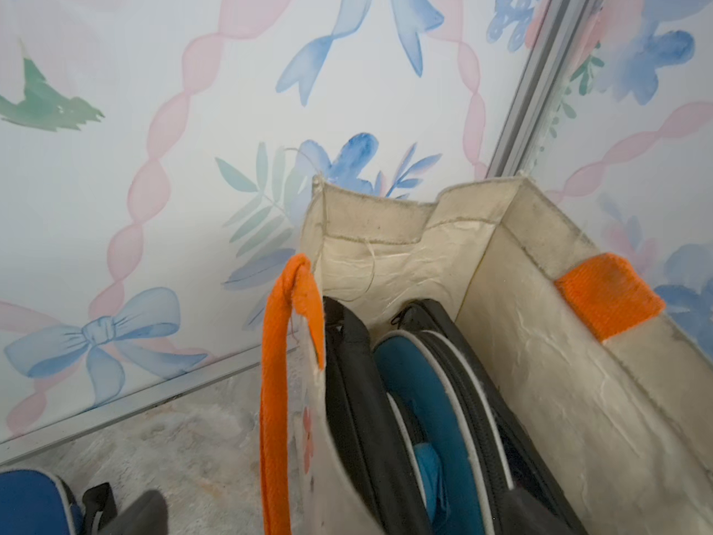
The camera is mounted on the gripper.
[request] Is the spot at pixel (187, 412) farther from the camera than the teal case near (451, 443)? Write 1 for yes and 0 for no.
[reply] 1
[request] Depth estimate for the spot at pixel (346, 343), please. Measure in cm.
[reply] 22.4 centimetres
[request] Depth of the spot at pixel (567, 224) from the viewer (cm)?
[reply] 22.3 centimetres
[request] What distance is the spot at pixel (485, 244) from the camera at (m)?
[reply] 0.257 metres
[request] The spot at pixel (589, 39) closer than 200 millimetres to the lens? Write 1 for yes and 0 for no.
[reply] 0
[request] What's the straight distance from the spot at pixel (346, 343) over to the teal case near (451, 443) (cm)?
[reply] 7.7 centimetres
